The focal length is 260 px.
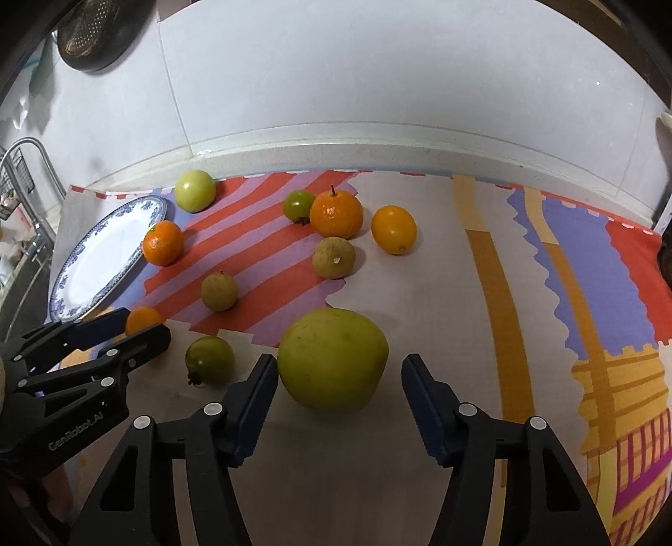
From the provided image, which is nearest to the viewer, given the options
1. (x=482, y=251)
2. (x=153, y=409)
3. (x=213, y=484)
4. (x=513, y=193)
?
(x=213, y=484)

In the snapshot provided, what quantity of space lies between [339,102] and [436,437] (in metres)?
0.27

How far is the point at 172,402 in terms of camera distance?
0.12m

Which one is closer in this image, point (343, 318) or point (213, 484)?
point (213, 484)

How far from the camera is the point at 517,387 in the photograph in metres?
0.12

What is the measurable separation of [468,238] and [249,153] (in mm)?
237

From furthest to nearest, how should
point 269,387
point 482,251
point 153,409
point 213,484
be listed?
point 482,251
point 153,409
point 269,387
point 213,484

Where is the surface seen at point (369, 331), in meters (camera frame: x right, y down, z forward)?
(0.012, 0.017, 0.103)

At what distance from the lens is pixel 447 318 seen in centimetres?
15.0

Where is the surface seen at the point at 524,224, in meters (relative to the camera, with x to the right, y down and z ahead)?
(0.182, -0.063, 0.202)

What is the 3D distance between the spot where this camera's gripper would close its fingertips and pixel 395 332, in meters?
0.04

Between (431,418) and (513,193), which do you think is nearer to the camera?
(431,418)

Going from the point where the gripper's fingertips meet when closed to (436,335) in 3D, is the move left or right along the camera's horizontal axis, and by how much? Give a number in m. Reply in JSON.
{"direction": "right", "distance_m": 0.055}

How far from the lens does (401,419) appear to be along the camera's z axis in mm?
116

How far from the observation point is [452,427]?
6.7 cm

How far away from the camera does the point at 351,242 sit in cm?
19.4

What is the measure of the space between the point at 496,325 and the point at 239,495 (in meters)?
0.18

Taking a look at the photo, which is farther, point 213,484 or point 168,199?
point 168,199

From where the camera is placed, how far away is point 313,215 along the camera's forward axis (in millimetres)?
187

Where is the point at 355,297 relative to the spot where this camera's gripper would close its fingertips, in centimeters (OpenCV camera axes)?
(0.9, -3.1, 3.5)

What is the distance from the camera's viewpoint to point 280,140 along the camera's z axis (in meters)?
0.24

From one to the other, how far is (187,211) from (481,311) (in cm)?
29.3

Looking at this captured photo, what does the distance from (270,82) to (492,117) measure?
8.80 inches

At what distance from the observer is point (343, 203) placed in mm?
177

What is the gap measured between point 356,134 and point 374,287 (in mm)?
166

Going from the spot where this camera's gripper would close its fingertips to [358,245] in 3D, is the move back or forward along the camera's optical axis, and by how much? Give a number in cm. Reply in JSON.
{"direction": "forward", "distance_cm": 6.3}

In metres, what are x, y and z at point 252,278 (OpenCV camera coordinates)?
(-0.063, -0.007, 0.180)
